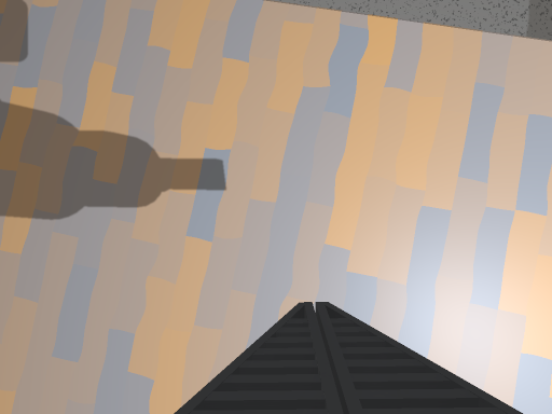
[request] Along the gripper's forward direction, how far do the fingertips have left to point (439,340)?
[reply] about 11 centimetres
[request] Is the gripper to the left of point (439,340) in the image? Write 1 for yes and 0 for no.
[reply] 1
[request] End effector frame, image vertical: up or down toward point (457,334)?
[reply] down
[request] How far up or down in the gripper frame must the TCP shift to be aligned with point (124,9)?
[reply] up by 12 centimetres
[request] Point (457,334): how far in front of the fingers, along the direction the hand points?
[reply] about 11 centimetres
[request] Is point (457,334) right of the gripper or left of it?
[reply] right
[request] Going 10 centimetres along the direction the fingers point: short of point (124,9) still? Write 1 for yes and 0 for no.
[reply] 1
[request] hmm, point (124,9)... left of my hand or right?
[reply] left
